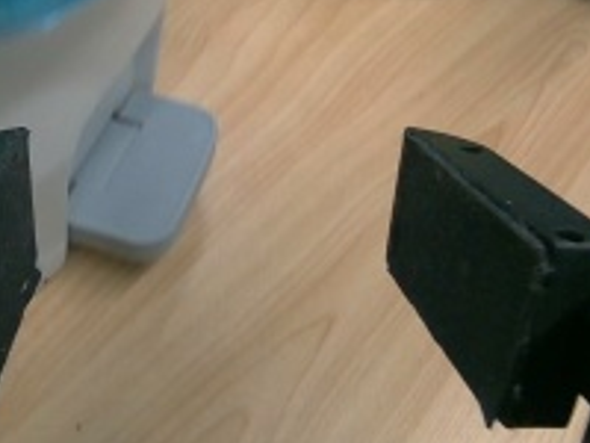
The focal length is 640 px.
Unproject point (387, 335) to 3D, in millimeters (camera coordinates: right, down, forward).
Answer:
(31, 40, 239)

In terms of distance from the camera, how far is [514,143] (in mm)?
321

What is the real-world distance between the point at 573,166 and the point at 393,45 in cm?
10.4

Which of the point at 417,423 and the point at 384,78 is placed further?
the point at 384,78

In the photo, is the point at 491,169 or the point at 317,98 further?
the point at 317,98

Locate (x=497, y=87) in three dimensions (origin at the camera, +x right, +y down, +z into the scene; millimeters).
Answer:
(99, -68, 345)

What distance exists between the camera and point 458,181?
0.096 meters

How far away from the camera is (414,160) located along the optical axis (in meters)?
0.107

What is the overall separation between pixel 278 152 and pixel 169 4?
11.4 cm

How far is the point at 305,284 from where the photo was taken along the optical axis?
244mm

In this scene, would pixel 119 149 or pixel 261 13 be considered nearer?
pixel 119 149

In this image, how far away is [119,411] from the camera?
0.646 feet

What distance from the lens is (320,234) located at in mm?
260

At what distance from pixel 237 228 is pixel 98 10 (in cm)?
12.4

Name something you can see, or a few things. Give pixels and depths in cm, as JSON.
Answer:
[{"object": "grey pedal", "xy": [143, 175], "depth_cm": 21.6}]

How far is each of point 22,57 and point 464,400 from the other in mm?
180

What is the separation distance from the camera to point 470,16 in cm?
38.3

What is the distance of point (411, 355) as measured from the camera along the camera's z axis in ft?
0.777
